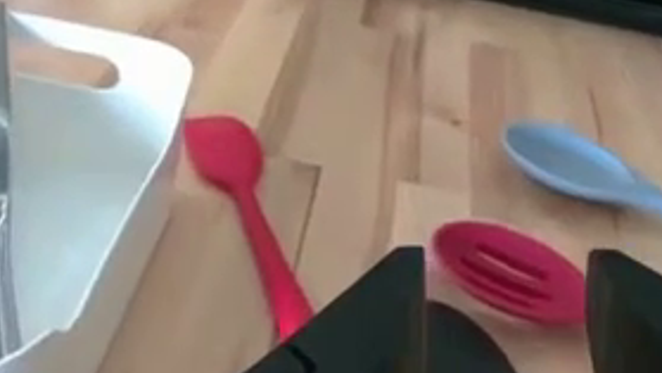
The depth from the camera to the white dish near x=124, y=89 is 386 mm.
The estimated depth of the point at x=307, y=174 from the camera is 442 mm.
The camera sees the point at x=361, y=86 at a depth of 523 mm.
